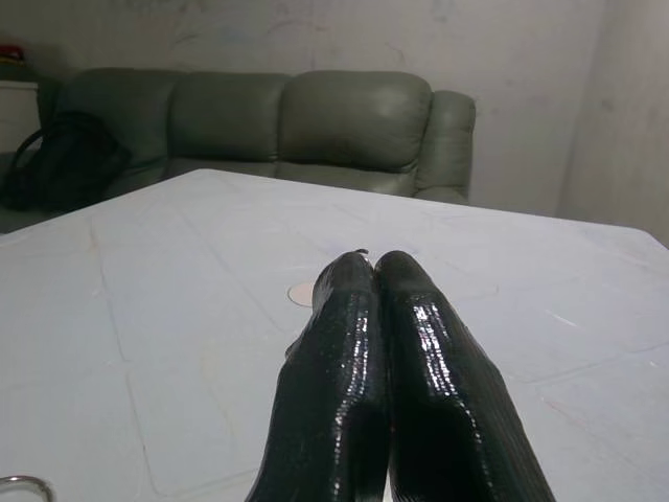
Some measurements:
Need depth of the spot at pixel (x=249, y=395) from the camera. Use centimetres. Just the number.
26.0

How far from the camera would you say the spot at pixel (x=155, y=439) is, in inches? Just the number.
8.9

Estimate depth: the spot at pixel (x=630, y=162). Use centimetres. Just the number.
97.3

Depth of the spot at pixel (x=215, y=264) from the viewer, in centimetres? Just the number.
43.7

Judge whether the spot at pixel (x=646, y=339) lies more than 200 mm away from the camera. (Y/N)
Y.

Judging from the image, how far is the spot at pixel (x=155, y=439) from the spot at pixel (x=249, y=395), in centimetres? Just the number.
5.7

